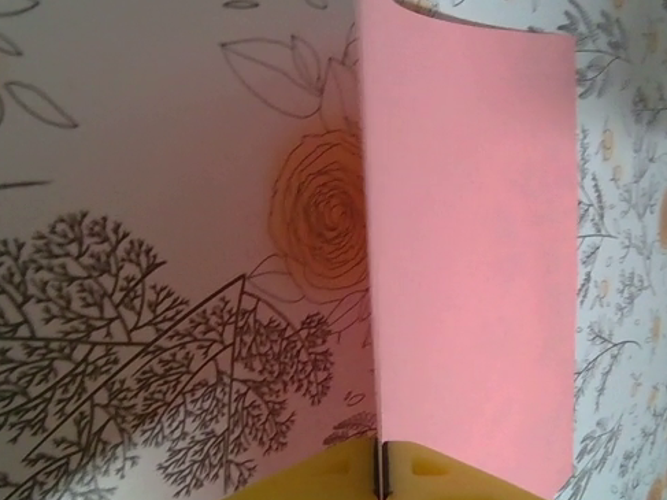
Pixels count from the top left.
Compute the depth of pixel 558,126 in camera coordinates. Report lengths in inches. Roughly is fine. Format: JSON
=> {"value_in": 8}
is pixel 626,395 further away than 8 inches from cam
Format: JSON
=> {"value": true}
If I'm looking through this camera, how far away is pixel 511,76, in inches? Roughly is fine. Format: JSON
=> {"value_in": 7}
What's the straight distance from pixel 632,358 over to pixel 558,126, in inches? Roughly is fine. Format: JSON
=> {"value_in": 6}
Along the viewing direction, how far away is pixel 343,389, in inches? Roughly is fine. Format: JSON
=> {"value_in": 5}
